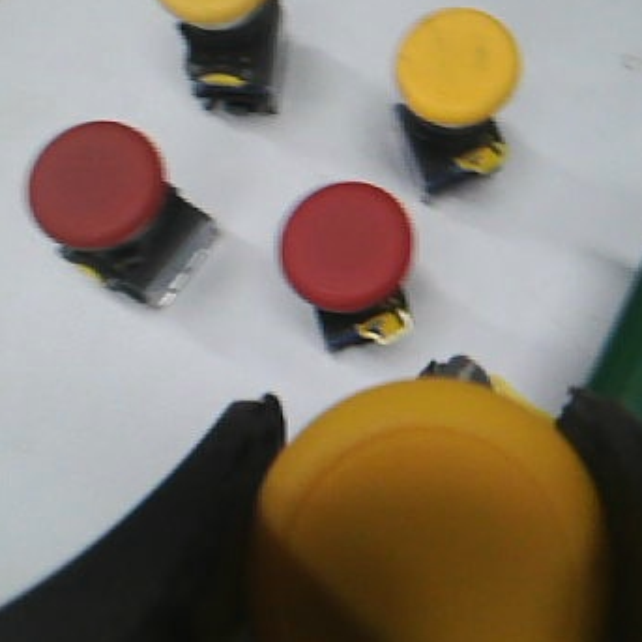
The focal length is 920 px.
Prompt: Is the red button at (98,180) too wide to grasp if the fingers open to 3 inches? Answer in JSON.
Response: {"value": false}

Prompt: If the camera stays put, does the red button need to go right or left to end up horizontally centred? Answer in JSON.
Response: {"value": "right"}

